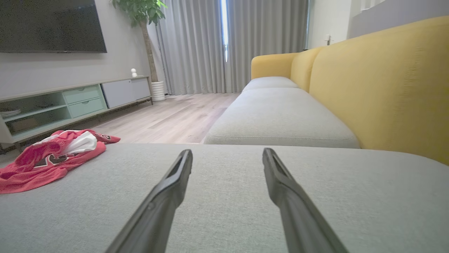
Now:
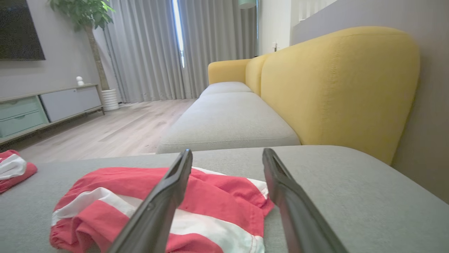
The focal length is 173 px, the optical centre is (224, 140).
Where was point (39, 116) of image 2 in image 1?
[100, 102]
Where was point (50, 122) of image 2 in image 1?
[108, 108]
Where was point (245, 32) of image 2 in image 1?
[294, 24]
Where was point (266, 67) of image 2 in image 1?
[319, 61]
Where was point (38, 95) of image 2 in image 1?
[100, 83]
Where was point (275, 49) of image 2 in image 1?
[328, 42]
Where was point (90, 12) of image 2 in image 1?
[145, 9]
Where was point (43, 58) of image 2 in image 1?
[105, 51]
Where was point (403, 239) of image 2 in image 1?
out of view
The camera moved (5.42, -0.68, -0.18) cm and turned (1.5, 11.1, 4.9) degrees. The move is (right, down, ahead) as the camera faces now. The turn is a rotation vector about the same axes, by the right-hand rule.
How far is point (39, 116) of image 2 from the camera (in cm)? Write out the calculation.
In image 1: (100, 102)
Lens distortion: too large to triangulate
Depth ≈ 178.8 cm
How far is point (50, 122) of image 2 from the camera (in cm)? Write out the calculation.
In image 1: (108, 108)
Lens distortion: too large to triangulate
Depth ≈ 190.3 cm
